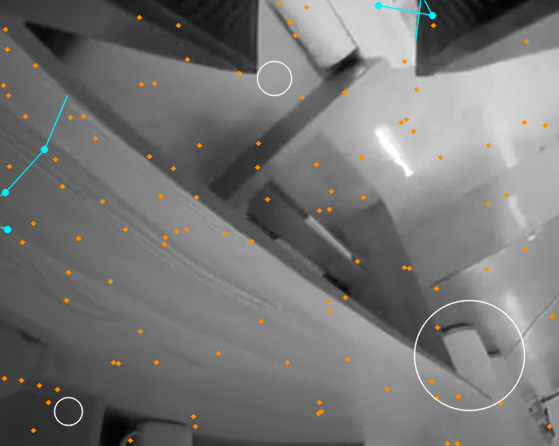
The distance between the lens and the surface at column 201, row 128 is 0.247 m.
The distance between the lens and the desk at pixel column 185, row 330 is 0.203 m.
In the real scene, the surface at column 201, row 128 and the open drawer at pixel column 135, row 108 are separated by 0.055 m, point to point.
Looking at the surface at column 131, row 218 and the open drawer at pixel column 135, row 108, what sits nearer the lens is the surface at column 131, row 218.
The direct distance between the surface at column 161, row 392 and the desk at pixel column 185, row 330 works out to 0.161 m.
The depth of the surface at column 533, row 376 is 2.344 m.
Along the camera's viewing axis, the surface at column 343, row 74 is 0.247 m out.
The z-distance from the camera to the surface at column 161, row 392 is 0.302 m.
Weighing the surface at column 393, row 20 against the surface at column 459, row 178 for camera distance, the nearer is the surface at column 393, row 20.
